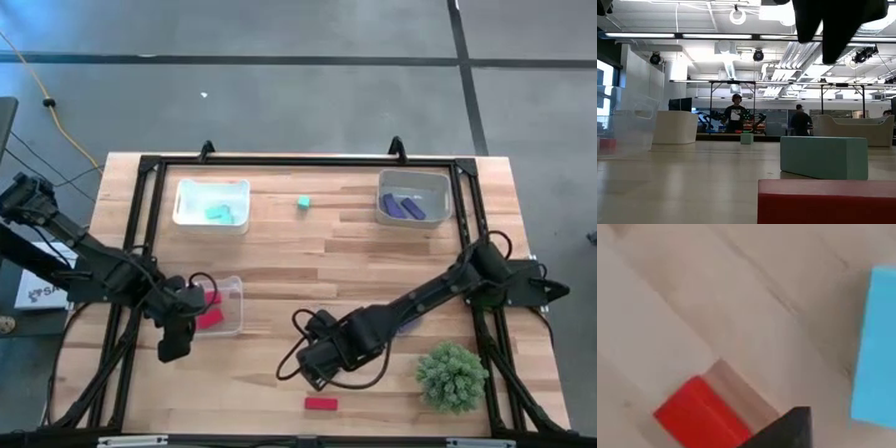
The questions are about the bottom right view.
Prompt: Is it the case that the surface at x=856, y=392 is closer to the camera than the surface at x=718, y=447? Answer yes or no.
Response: yes

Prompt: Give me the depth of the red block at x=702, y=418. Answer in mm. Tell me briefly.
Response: 225 mm, roughly.

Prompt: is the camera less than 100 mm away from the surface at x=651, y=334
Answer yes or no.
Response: no

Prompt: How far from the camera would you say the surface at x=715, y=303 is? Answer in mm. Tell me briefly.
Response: I'd say 227 mm.

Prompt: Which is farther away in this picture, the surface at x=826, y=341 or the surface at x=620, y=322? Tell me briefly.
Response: The surface at x=620, y=322, I'd say.

